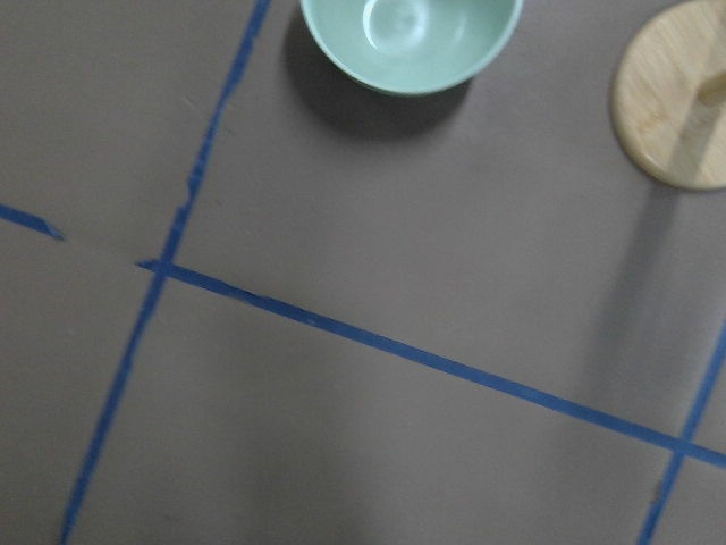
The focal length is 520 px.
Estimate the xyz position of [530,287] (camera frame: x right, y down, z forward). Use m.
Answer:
(0.119, 0.012, 0.376)

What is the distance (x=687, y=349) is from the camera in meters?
0.382

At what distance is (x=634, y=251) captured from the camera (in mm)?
377

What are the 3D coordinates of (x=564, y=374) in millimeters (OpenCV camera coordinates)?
(145, 75, 380)

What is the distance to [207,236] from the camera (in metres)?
0.369

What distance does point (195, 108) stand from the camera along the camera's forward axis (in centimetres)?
36.5

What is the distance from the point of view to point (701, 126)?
1.213 ft

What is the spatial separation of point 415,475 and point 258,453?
0.377ft

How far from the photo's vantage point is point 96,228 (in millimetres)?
367

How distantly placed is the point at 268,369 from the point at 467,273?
0.158 m

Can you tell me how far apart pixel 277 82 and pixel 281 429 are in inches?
9.67

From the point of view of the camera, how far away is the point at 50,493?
1.225ft

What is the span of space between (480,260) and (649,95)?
16.5 cm

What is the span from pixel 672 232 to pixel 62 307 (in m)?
0.437

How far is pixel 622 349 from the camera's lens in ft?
1.248

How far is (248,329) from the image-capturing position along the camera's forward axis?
373mm

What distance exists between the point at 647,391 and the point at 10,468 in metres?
0.462

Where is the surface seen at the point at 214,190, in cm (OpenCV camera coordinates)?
(-10.5, -5.6, 36.8)
